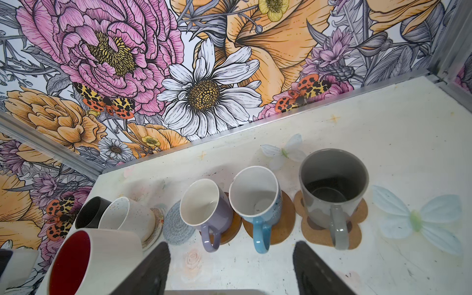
The white mug, relative to the gripper: left side or right side? Answer in JSON. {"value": "left"}
How far away from the fingertips is the bare grey-blue coaster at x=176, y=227? Give it in inches. A rough figure will do. Answer in JSON. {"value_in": 15}
Along the approach direction, how far must the gripper still advance to reach the white mug? Give it in inches. A rough figure will do. Answer in JSON. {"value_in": 8}
